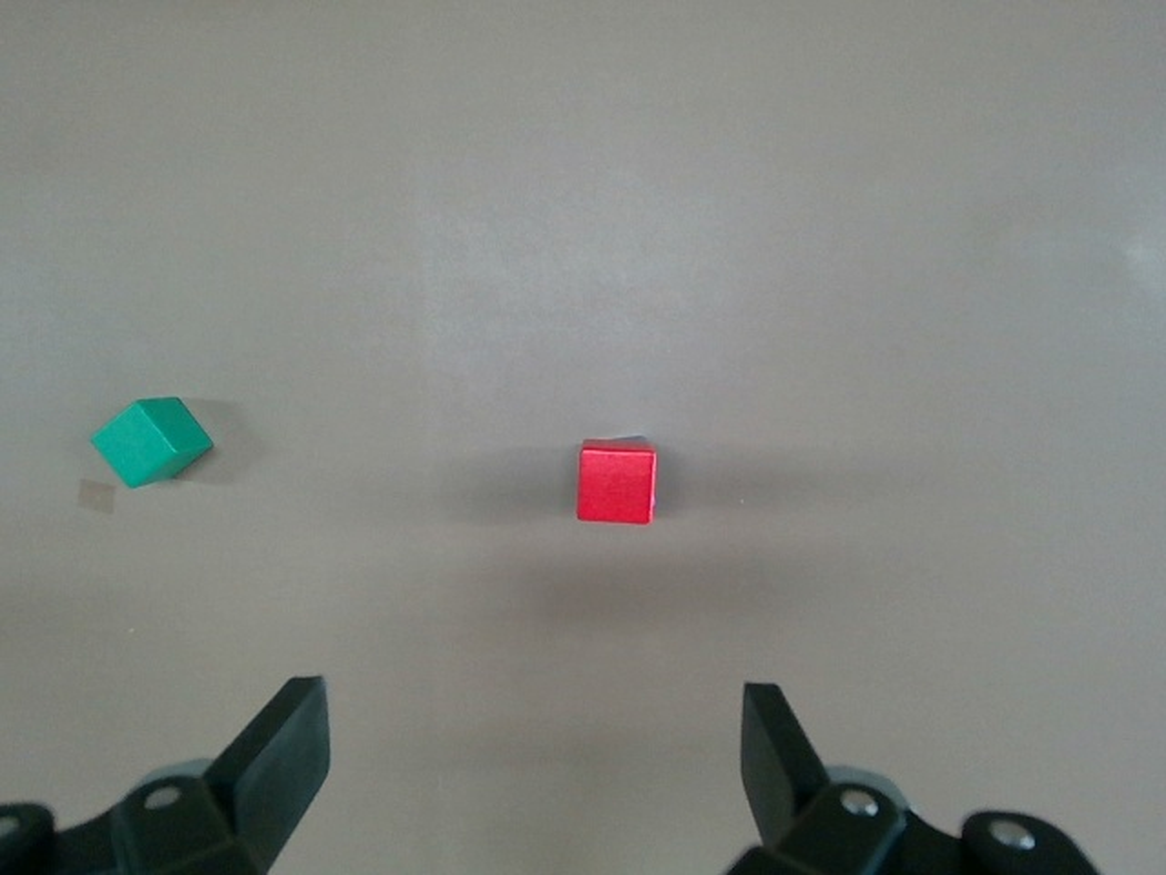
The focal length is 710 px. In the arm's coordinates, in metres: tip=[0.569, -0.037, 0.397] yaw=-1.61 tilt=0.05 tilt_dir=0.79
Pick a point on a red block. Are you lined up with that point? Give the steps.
Red block: at (616, 469)
Where the gripper would land: (582, 491)
Offset right in the image ≈ 0.022 m
Offset up in the image ≈ 0.015 m
Image right, in the arm's axes = (cos(yaw), sin(yaw)) = (cos(-1.61), sin(-1.61)) = (-0.039, -0.999)
Image up, in the arm's axes = (-sin(yaw), cos(yaw)) = (0.999, -0.039)
Move = offset right × image right + offset up × image up = 0.022 × (-0.039, -0.999) + 0.015 × (0.999, -0.039) = (0.014, -0.023) m
Target = tip + move = (0.569, -0.037) + (0.014, -0.023) = (0.583, -0.060) m
Distance to move = √(0.014² + (-0.023)²) = 0.027 m
Lined up (within 0.02 m)? 0.027 ≥ 0.02, so no
